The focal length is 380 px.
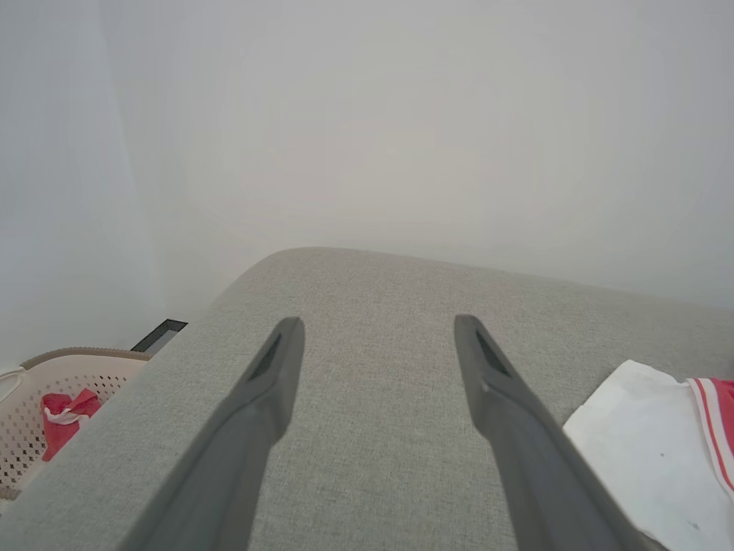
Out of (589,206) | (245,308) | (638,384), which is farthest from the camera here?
(589,206)

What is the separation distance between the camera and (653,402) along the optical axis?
0.868 feet

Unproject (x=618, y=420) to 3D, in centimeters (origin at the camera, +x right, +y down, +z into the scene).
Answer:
(17.8, 10.3, 25.6)

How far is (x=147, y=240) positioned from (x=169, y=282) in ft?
0.319

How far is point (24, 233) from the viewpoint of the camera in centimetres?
53.1

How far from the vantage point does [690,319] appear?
1.123 ft

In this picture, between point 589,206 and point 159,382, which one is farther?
point 589,206

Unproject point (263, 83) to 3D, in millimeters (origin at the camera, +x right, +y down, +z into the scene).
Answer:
(-153, -284, 547)

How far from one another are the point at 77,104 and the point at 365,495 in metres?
0.671

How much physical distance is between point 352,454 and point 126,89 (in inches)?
26.27

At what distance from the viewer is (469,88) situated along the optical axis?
1.585 feet

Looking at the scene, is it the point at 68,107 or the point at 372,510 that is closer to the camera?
the point at 372,510

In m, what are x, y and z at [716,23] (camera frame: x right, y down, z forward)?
(0.405, -0.293, 0.385)

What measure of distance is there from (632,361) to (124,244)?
2.602ft

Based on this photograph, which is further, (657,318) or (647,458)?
(657,318)

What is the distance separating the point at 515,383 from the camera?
0.077 m

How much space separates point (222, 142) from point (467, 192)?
399 mm

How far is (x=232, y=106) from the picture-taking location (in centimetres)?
57.7

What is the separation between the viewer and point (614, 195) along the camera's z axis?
500 mm

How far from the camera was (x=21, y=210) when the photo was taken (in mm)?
519

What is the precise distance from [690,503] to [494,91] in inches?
18.33

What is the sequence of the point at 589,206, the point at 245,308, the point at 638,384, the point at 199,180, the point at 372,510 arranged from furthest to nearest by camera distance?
the point at 199,180
the point at 589,206
the point at 245,308
the point at 638,384
the point at 372,510

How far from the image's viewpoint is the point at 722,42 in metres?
0.391
